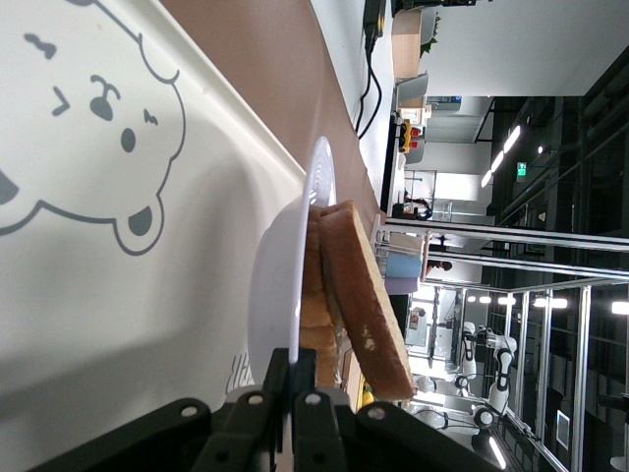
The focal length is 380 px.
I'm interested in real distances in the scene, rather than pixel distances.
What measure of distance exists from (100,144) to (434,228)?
4.257 feet

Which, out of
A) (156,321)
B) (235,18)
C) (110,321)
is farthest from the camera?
(235,18)

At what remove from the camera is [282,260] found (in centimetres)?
16.5

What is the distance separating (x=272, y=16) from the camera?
317 mm

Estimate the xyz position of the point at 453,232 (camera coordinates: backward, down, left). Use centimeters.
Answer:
(-135.3, -2.8, -48.4)

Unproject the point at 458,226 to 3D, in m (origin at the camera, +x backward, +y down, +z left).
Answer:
(-1.352, -0.049, -0.501)

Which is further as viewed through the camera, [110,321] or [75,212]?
[110,321]

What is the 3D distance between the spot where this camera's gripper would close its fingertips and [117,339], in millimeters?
86

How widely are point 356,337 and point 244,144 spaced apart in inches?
7.23

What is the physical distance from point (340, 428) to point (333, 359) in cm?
5.1

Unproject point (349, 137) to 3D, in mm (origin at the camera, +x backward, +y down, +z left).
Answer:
(-689, -186, -58)

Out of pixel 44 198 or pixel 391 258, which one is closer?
pixel 44 198

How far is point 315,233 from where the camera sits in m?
0.17

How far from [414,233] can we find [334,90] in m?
0.79

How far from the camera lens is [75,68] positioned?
0.469 feet

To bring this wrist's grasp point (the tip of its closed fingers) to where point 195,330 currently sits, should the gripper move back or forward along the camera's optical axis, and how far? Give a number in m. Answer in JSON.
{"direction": "forward", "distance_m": 0.080}

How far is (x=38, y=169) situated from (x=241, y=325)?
0.21 metres

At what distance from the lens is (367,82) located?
0.87 m

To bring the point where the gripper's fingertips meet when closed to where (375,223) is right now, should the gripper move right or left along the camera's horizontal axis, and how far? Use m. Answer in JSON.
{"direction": "right", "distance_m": 0.193}

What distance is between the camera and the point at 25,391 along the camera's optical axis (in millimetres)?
136

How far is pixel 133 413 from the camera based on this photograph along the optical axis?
0.19 m

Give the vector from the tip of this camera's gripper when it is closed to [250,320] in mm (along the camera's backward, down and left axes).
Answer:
(-14, -25, 21)

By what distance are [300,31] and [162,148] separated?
25.9 centimetres

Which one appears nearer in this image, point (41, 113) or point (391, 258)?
point (41, 113)

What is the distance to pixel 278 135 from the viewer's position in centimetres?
35.5

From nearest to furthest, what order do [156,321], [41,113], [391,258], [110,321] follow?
1. [41,113]
2. [110,321]
3. [156,321]
4. [391,258]

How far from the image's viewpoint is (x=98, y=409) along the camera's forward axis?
170 mm
